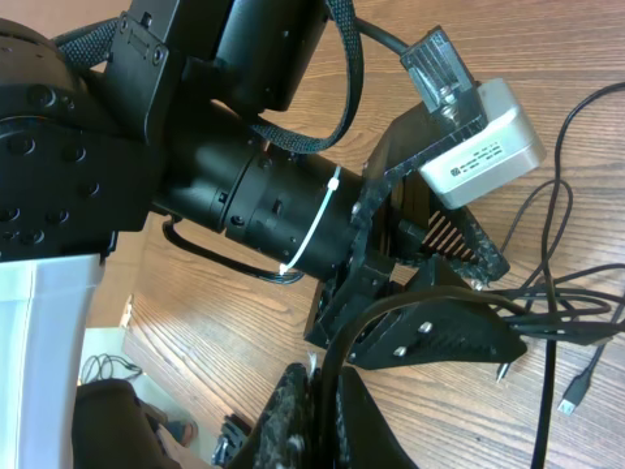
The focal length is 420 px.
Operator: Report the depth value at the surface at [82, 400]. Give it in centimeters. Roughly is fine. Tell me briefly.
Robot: Its depth is about 32 centimeters.
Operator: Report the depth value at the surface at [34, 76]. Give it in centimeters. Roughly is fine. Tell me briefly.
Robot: Its depth is about 14 centimeters.
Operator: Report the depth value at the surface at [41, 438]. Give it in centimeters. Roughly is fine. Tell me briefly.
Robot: Its depth is about 22 centimeters.
